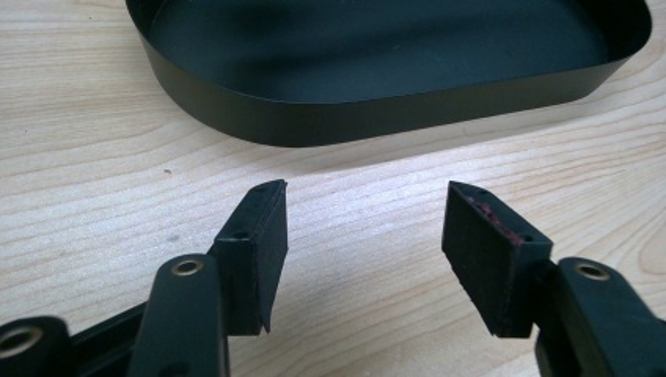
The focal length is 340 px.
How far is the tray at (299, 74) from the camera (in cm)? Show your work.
Real size ≈ 23.3 cm
Edge pixels: (154, 73), (611, 73)
Size in the image = 611 − 154 = 457 px
Depth = focal length × real size / size in the image = 340 × 23.3 / 457 = 17.3 cm
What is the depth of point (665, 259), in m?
0.155
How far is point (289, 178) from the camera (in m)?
0.149
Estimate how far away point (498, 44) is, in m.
0.213
